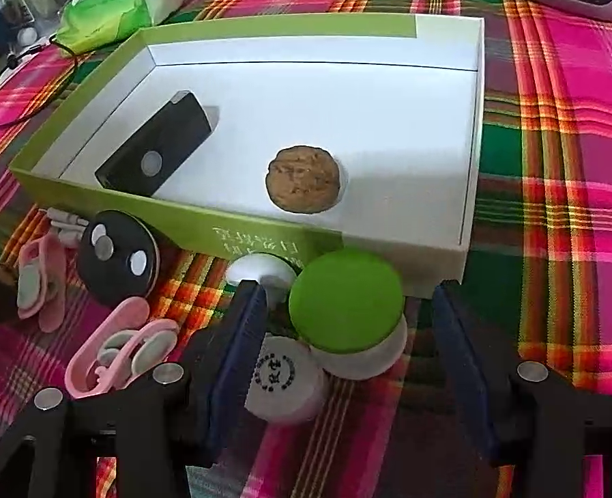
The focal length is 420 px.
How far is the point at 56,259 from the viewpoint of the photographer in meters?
0.176

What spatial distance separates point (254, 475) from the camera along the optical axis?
0.125 meters

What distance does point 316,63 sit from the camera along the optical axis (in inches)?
9.62

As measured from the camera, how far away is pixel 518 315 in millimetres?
134

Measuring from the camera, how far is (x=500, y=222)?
0.156 meters

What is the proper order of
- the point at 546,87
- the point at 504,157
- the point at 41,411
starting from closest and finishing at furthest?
the point at 41,411 → the point at 504,157 → the point at 546,87

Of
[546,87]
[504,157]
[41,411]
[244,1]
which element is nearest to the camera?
[41,411]

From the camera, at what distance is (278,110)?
22.4 cm

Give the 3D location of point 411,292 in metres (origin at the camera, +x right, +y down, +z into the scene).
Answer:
(0.037, 0.016, 0.145)

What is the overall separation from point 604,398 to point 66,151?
0.952 ft

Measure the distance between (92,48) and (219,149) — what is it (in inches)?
10.47

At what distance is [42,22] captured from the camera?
0.462 metres

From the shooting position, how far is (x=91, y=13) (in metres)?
0.349

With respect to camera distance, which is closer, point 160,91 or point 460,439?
point 460,439

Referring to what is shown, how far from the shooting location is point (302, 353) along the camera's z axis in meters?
0.126

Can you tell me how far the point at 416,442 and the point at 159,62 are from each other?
30.2 cm

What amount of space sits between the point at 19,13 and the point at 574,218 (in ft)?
2.353

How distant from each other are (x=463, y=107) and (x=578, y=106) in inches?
2.65

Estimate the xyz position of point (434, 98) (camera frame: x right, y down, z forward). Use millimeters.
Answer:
(68, -78, 204)

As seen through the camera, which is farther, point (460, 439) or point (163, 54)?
point (163, 54)

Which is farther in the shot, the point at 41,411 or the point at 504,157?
the point at 504,157

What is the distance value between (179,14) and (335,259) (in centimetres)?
35.3

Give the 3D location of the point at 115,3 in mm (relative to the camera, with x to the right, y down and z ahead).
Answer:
(-201, -237, 340)
